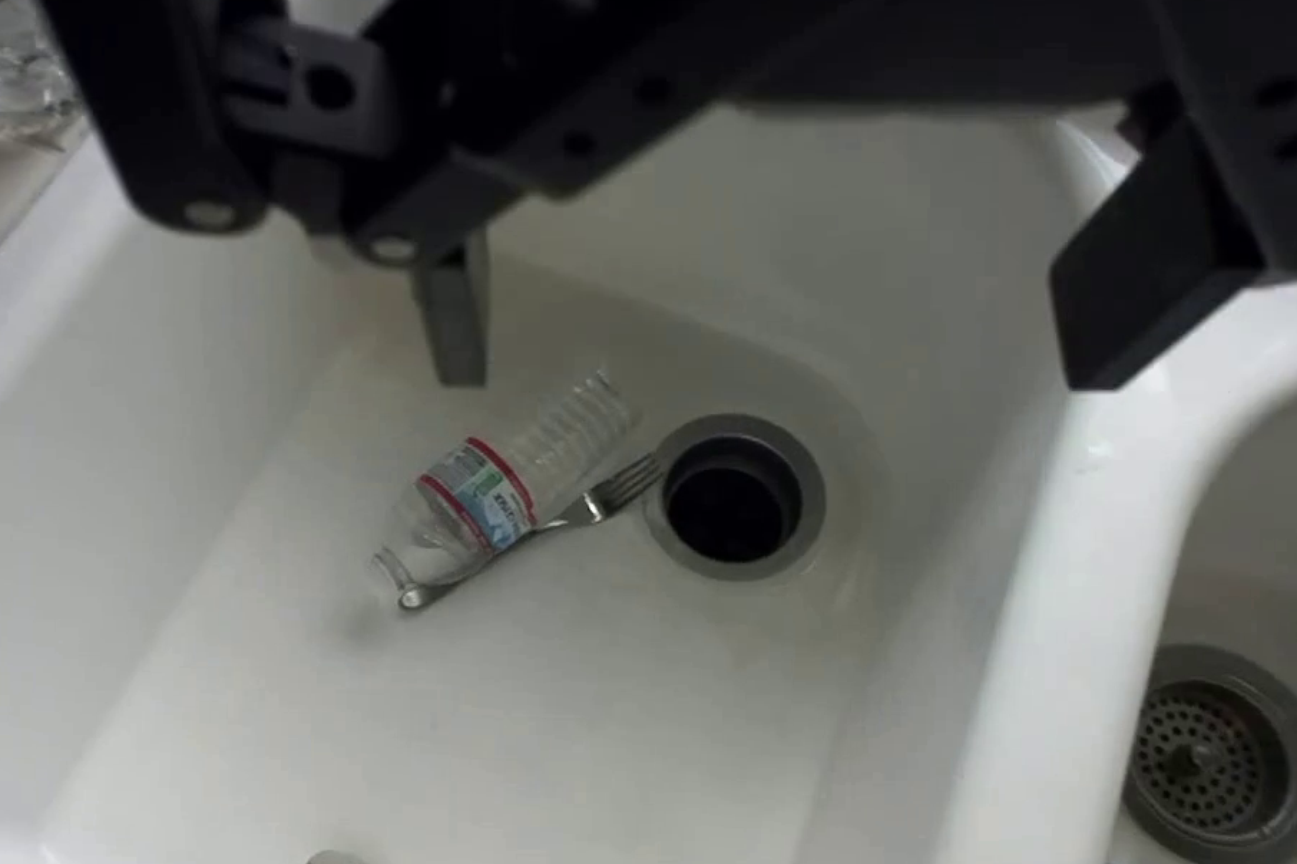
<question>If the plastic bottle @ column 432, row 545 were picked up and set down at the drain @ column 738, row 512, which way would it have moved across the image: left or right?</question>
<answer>Right</answer>
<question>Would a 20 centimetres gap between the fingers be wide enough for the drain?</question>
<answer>Yes</answer>
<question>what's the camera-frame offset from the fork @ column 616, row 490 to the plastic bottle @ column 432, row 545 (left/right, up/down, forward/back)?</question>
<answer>Left 7.3 centimetres; down 2.1 centimetres; back 1.8 centimetres</answer>
